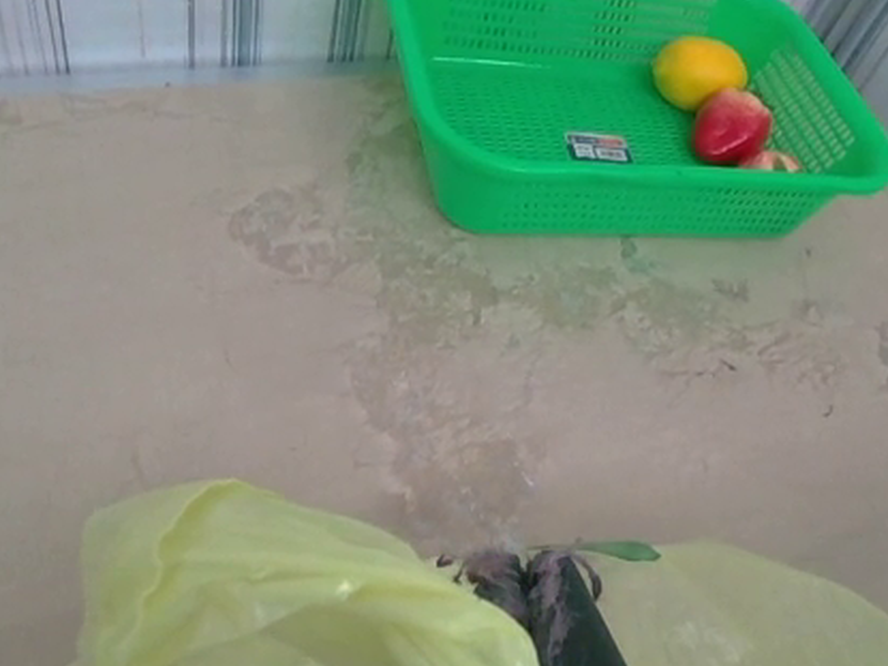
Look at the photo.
Can you estimate how wide the yellow lemon actually is (mm)? No need to be exact. Tell me briefly.
About 74 mm.

how far is the red fruit at 730,129 from the yellow lemon at 698,65 in real life
Use mm. No need to be exact. Tell me briefly.
Around 70 mm, point to point.

